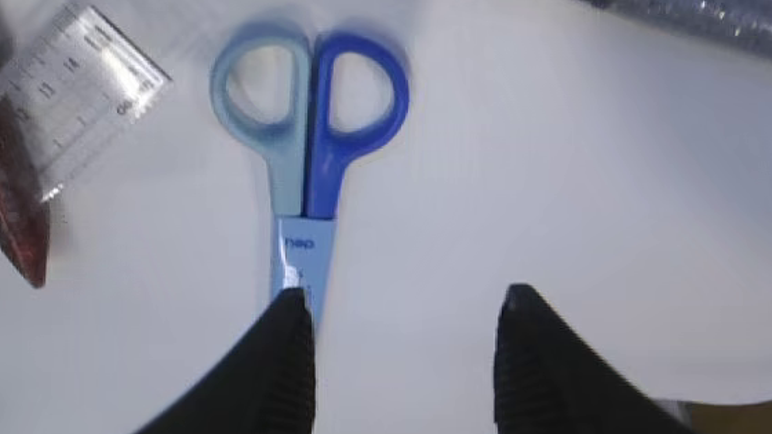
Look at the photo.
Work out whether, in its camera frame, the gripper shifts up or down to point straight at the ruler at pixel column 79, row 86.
up

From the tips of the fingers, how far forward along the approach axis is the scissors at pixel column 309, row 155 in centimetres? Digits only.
7.8

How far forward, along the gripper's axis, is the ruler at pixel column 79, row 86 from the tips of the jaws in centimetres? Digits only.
6.6

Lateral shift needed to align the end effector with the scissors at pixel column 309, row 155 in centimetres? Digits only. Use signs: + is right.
-2.5

